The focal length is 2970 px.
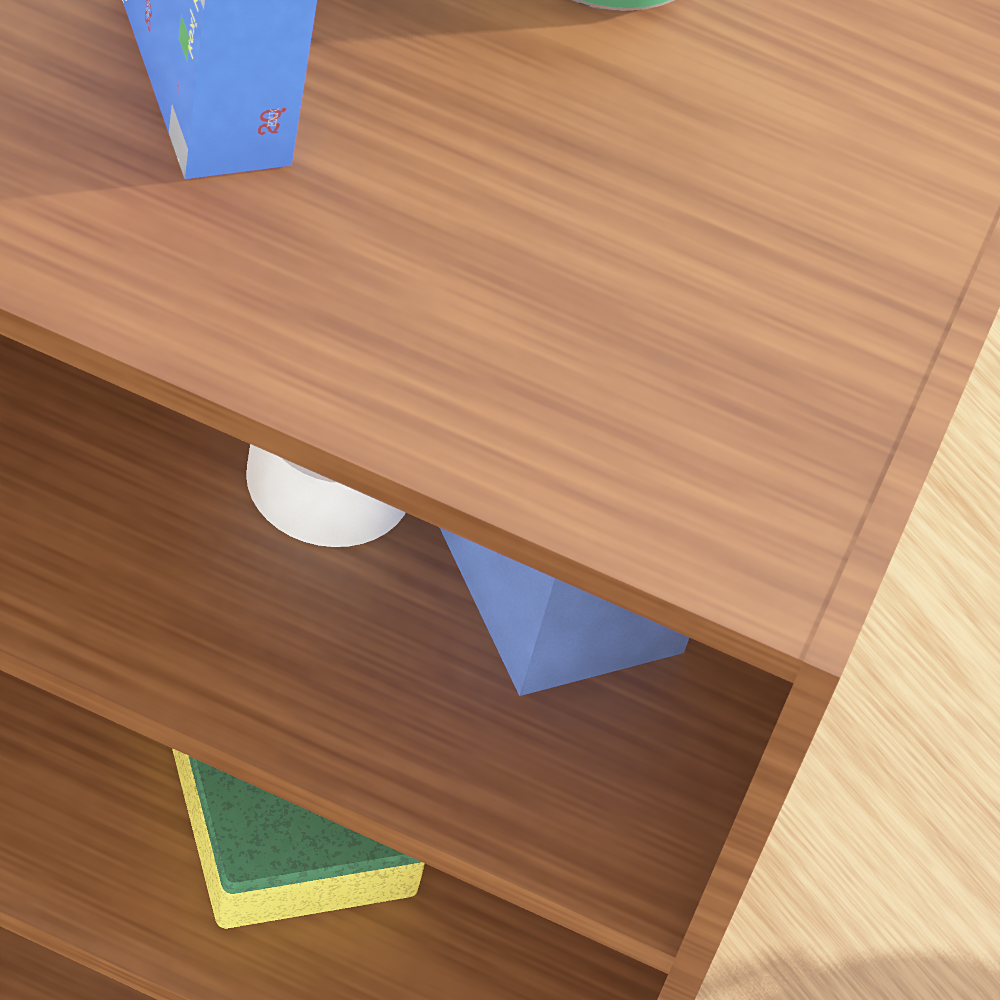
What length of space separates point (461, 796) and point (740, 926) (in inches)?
13.56

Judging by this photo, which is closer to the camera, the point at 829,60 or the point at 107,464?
the point at 829,60

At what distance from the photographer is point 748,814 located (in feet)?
2.317

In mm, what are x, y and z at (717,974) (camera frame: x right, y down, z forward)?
(80, 174, 1090)

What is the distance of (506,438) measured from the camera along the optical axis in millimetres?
682

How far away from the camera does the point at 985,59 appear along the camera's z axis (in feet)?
2.578

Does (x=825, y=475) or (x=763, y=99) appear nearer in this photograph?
(x=825, y=475)

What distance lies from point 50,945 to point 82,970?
14.5cm

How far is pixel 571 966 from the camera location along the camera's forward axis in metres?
0.915

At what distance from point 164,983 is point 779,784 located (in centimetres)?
26.9

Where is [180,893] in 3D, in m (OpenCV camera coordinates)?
(-0.098, 0.120, 0.909)

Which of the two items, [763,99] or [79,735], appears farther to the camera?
[79,735]

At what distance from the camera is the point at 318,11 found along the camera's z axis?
2.481 feet

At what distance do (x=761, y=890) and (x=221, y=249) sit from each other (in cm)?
48.9

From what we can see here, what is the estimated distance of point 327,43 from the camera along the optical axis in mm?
750

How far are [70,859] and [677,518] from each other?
309 mm

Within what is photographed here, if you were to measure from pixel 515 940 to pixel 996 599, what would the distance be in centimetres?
37.1

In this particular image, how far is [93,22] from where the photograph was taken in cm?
74.1

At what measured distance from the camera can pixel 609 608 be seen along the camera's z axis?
0.787 m

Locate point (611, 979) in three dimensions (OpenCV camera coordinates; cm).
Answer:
(3.4, 14.7, 91.5)

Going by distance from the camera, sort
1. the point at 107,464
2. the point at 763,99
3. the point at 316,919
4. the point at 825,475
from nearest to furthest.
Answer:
the point at 825,475, the point at 763,99, the point at 107,464, the point at 316,919

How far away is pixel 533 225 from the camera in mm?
724

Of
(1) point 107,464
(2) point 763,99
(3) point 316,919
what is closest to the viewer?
(2) point 763,99
